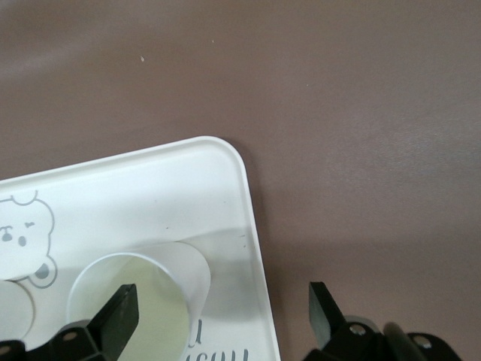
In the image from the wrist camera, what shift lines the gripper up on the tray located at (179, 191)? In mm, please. 42 to the left / 42 up
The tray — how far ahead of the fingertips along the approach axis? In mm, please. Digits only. 88
